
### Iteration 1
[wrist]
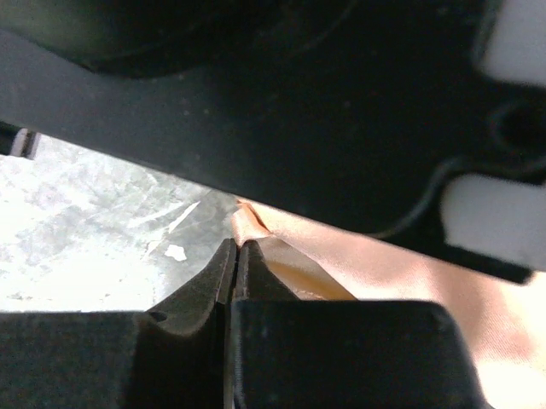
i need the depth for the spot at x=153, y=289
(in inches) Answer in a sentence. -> Seen from the camera, the spot at x=153, y=289 lies at a depth of 6.0 inches.
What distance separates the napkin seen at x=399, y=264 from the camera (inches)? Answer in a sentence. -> Along the camera's viewing axis, the napkin seen at x=399, y=264 is 5.8 inches out.

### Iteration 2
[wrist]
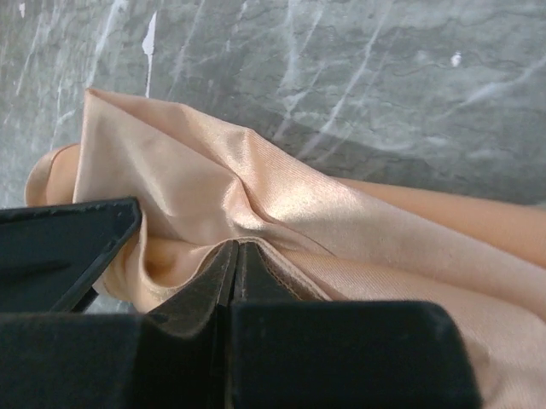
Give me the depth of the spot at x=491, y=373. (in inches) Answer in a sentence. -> The spot at x=491, y=373 lies at roughly 3.9 inches from the camera.
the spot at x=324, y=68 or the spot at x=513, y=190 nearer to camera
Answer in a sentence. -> Of the spot at x=324, y=68 and the spot at x=513, y=190, the camera is closer to the spot at x=513, y=190.

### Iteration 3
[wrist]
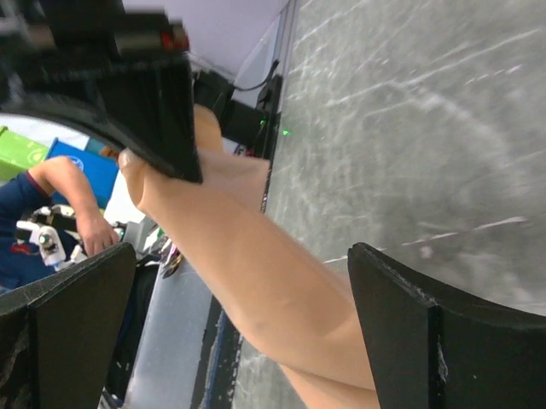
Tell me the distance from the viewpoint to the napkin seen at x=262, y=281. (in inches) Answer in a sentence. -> The napkin seen at x=262, y=281 lies at roughly 8.1 inches from the camera.
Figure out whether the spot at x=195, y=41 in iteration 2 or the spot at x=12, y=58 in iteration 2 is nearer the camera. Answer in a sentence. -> Depth-wise, of the spot at x=12, y=58 in iteration 2 and the spot at x=195, y=41 in iteration 2, the nearer is the spot at x=195, y=41 in iteration 2.
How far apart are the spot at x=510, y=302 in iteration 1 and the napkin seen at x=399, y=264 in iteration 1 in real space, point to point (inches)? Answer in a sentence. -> The direct distance between the spot at x=510, y=302 in iteration 1 and the napkin seen at x=399, y=264 in iteration 1 works out to 1.7 inches.
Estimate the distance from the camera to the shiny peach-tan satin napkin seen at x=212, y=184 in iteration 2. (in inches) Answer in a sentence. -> The distance from the camera to the shiny peach-tan satin napkin seen at x=212, y=184 in iteration 2 is 5.9 inches.
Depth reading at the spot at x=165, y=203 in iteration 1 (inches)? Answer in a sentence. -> The depth at the spot at x=165, y=203 in iteration 1 is 6.1 inches.
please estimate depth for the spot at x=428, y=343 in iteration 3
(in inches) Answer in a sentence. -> From the lens, the spot at x=428, y=343 in iteration 3 is about 3.2 inches away.
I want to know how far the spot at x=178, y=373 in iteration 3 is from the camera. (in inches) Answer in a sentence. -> Relative to the camera, the spot at x=178, y=373 in iteration 3 sits at a depth of 22.9 inches.
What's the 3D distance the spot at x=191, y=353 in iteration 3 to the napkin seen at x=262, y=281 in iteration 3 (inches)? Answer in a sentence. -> Going straight from the spot at x=191, y=353 in iteration 3 to the napkin seen at x=262, y=281 in iteration 3 covers 16.3 inches.
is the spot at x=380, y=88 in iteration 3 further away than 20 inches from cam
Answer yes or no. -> no
